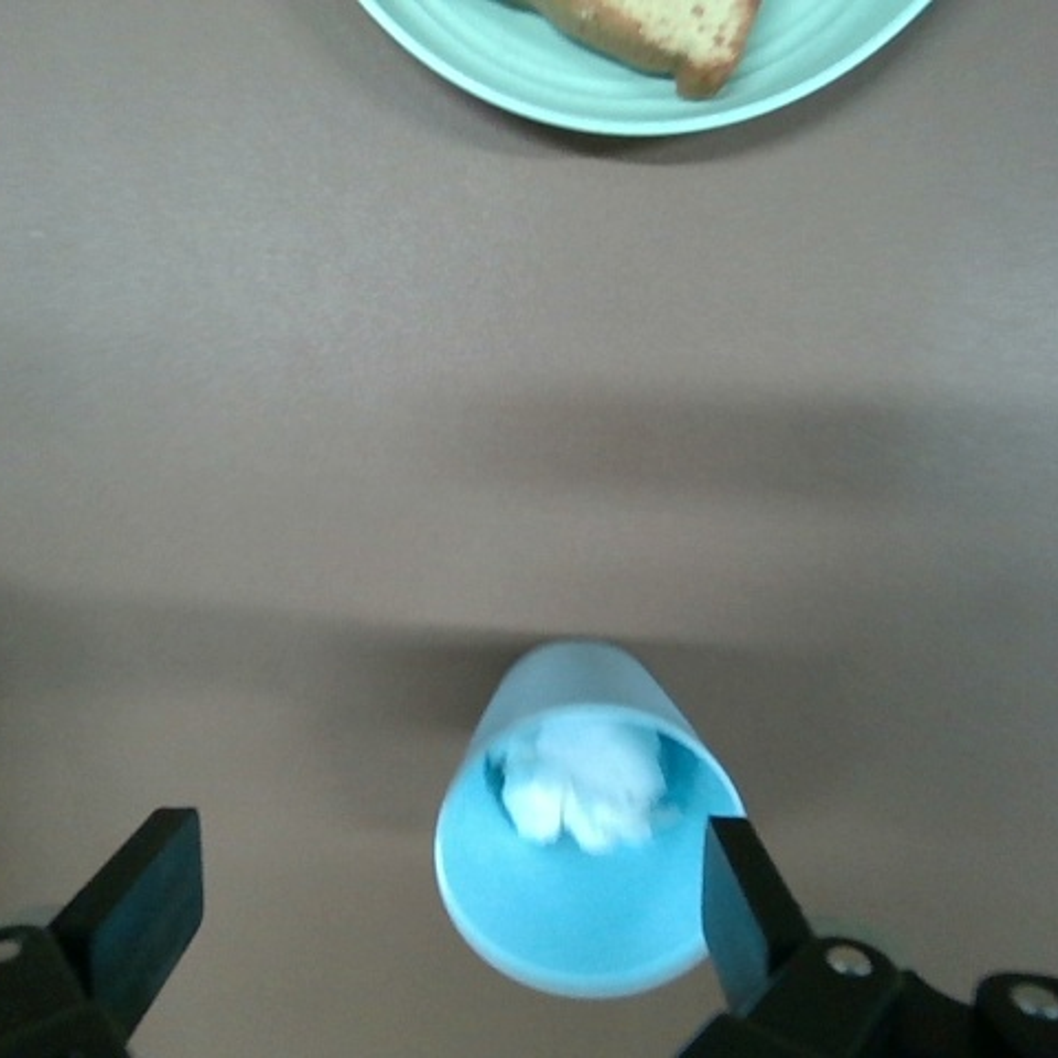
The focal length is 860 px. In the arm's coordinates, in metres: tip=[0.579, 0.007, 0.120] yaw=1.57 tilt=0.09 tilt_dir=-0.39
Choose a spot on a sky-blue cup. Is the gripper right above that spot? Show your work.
Sky-blue cup: pixel (576, 924)
Where the gripper would land: (475, 735)
Offset right in the image ≈ 0.026 m
Offset up in the image ≈ -0.057 m
Image right, in the arm's axes = (cos(yaw), sin(yaw)) = (cos(1.57), sin(1.57)) = (0.001, 1.000)
Image up, in the arm's axes = (-sin(yaw), cos(yaw)) = (-1.000, 0.001)
Move = offset right · image right + offset up · image up = 0.026 · (0.001, 1.000) + (-0.057) · (-1.000, 0.001) = (0.057, 0.026) m
Goal = tip + move = (0.579, 0.007) + (0.057, 0.026) = (0.636, 0.033) m
Distance to move = √(0.057² + 0.026²) = 0.063 m
Lined up (within 0.02 m)? 0.063 ≥ 0.02, so no
